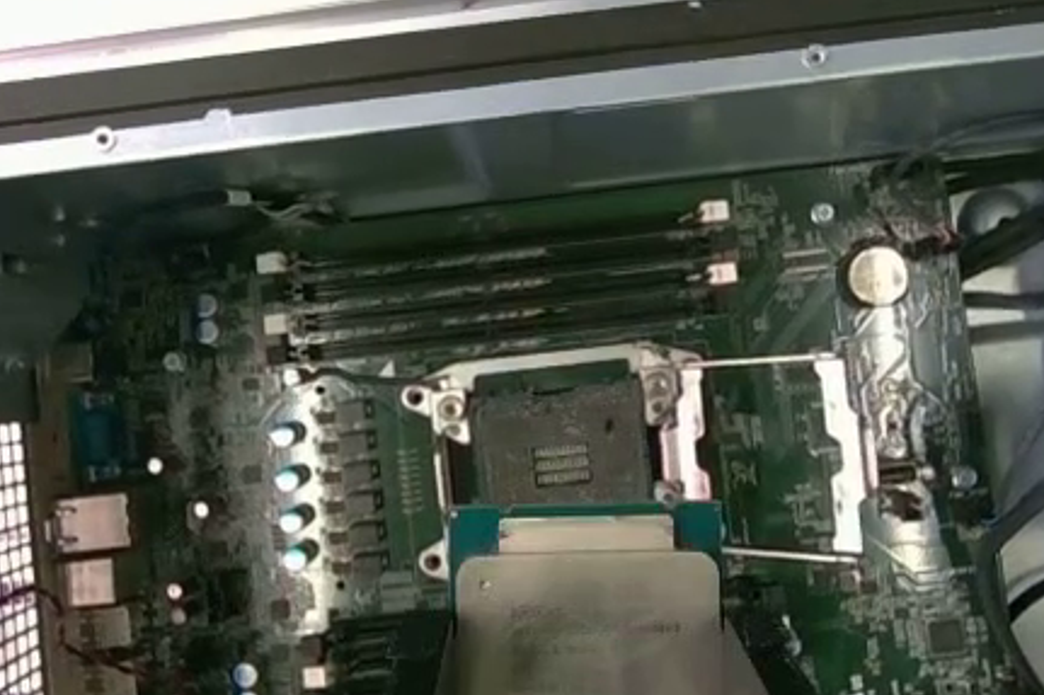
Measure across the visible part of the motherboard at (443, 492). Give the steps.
Real size ≈ 30.2 cm
Endpoints: (55, 521), (980, 453)
Size in pixels = √((980 − 55)² + (521 − 453)²) = 927 px
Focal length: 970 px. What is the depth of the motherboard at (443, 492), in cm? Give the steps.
Distance from the camera = focal length × real size ÷ size in pixels = 970 × 30.2 ÷ 927 = 31.6 cm
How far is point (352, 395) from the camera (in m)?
0.33
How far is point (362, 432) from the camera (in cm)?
32.1
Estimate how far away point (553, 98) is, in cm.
18.4
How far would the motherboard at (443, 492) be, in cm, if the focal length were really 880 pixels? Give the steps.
Distance from the camera = focal length × real size ÷ size in pixels = 880 × 30.2 ÷ 927 = 28.7 cm
